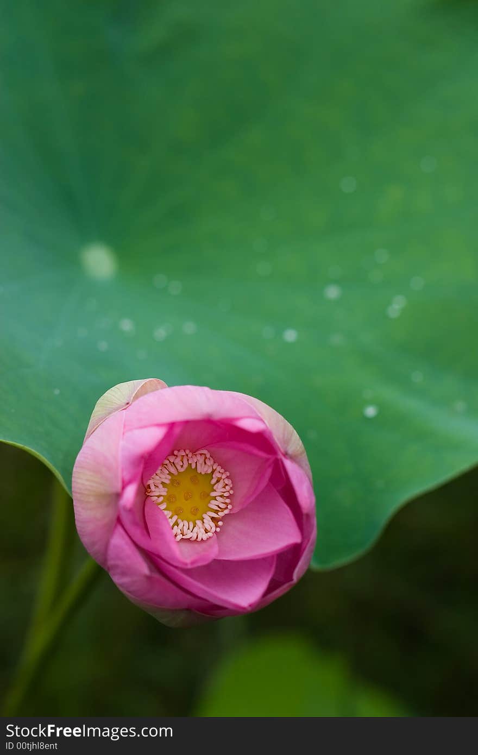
Q: Find the depth of pixel (332, 454). Use a full sentence.
A: The camera depth at pixel (332, 454) is 55.0 centimeters.
Q: Find the depth of the pink lotus flower at (195, 499). Use a full sentence.
A: The camera depth at the pink lotus flower at (195, 499) is 44.2 centimeters.
Q: Find the depth of the ring of stamens at (192, 494). Use a full sentence.
A: The camera depth at the ring of stamens at (192, 494) is 44.1 centimeters.
